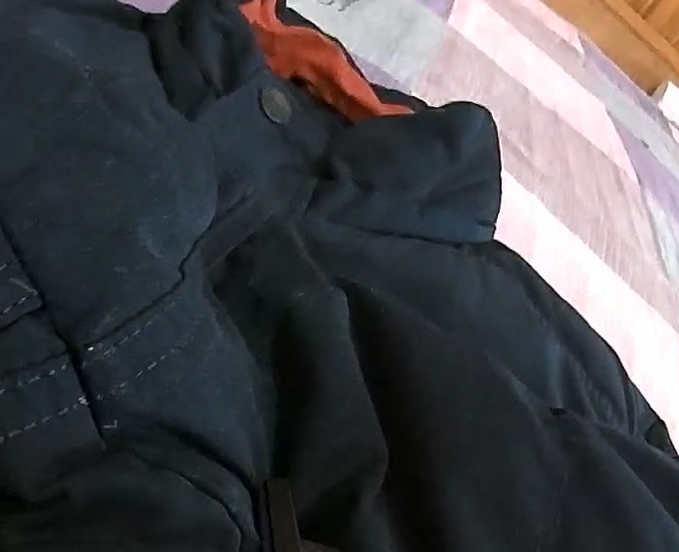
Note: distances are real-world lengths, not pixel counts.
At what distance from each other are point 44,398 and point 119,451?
14 millimetres

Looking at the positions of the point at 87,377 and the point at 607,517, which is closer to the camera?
the point at 87,377

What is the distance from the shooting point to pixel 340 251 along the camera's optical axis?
0.228 m

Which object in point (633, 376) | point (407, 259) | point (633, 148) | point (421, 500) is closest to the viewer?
point (421, 500)

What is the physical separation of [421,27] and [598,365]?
46.1cm

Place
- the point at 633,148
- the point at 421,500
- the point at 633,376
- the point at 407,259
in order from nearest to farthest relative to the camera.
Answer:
the point at 421,500 < the point at 407,259 < the point at 633,376 < the point at 633,148

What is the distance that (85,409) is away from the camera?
83 millimetres

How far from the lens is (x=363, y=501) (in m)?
0.130

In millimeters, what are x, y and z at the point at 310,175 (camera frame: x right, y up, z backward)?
(-11, 42, -246)

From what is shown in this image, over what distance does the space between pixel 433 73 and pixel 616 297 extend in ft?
0.834

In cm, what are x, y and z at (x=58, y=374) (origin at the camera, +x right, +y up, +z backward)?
(-4.2, -1.4, -8.2)

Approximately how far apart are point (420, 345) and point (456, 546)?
0.055m

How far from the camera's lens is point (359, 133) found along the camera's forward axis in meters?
0.270

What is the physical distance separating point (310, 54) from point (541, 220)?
0.236 m

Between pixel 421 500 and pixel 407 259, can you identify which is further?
pixel 407 259

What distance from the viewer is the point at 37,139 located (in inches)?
3.40

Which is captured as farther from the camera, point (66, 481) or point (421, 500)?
point (421, 500)

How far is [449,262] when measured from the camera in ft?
0.852

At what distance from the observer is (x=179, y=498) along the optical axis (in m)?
0.084

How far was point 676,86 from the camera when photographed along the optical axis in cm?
133.3

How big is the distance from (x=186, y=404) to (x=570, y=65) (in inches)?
41.12

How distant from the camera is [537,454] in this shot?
16.4cm

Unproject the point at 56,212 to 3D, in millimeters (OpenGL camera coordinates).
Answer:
(-43, 11, -84)
